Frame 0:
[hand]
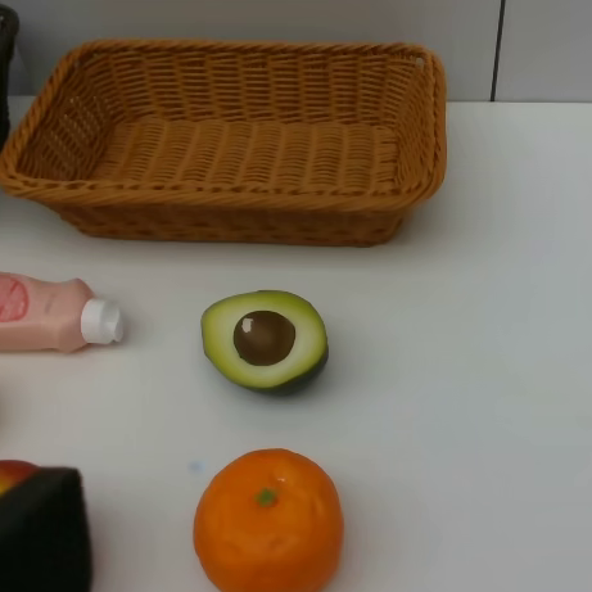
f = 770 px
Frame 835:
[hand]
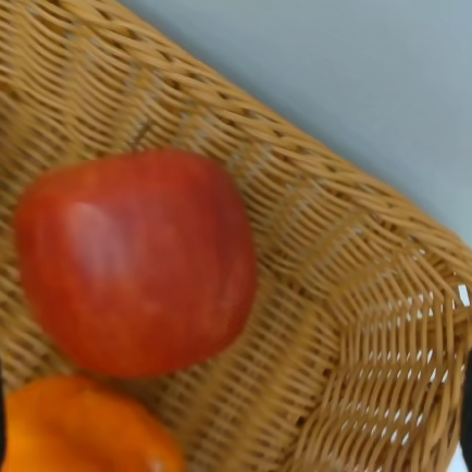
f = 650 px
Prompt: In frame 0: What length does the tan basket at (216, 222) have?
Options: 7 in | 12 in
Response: 12 in

